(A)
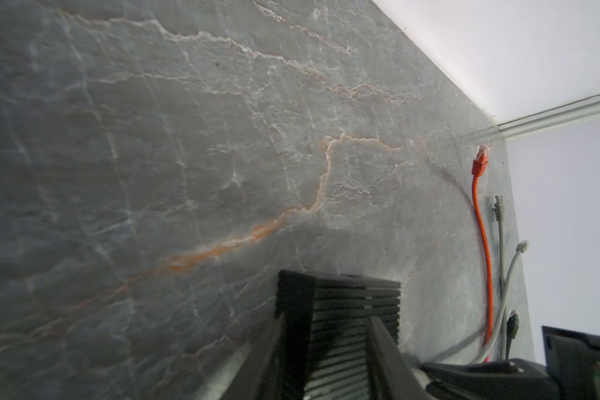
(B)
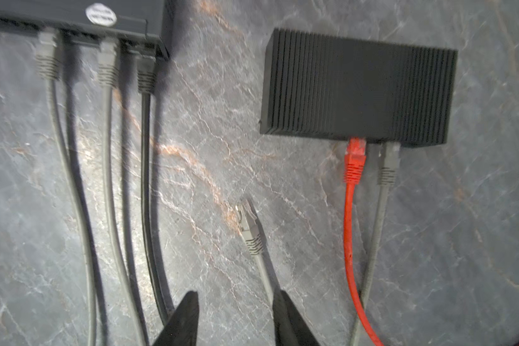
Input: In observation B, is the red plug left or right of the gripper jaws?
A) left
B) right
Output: B
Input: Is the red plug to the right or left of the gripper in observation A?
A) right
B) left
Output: A
